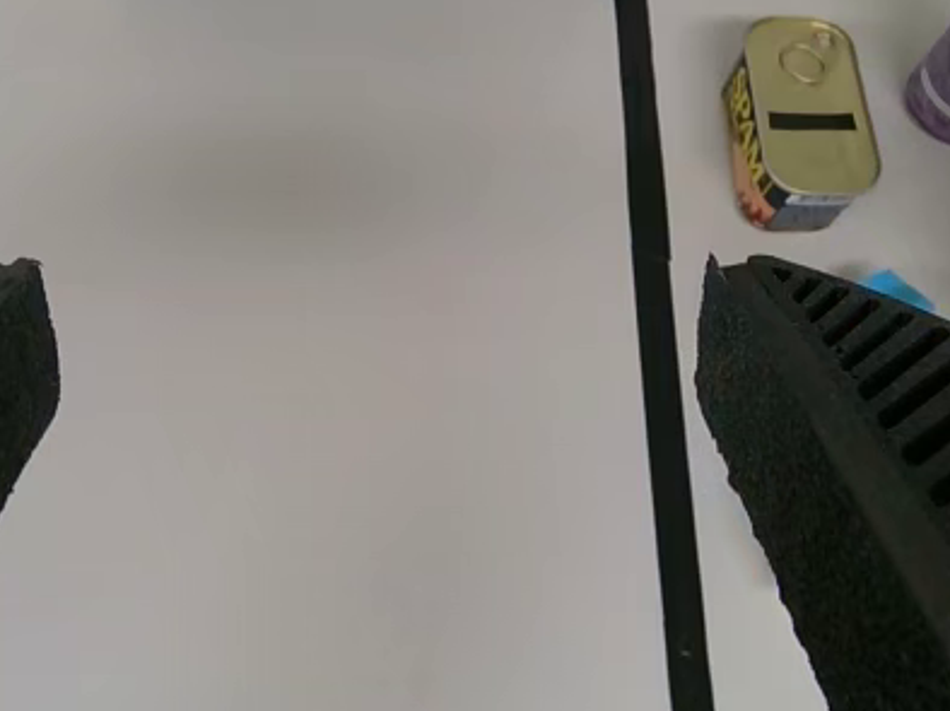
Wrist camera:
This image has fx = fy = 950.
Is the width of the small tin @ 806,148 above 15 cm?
No
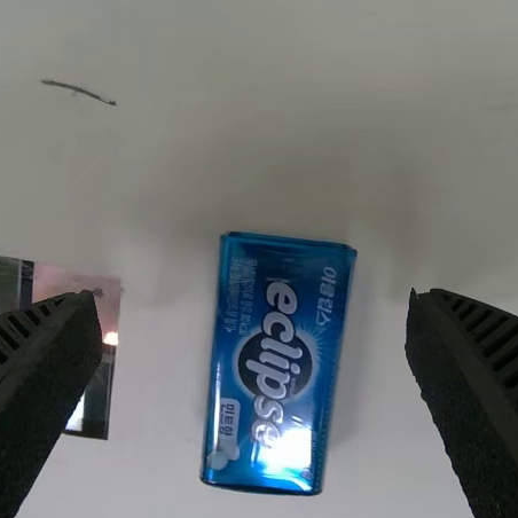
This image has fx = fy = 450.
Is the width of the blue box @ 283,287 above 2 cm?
Yes
